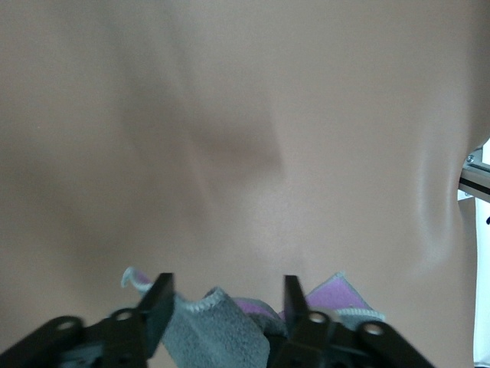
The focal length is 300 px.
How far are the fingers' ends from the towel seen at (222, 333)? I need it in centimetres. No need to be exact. 2 centimeters
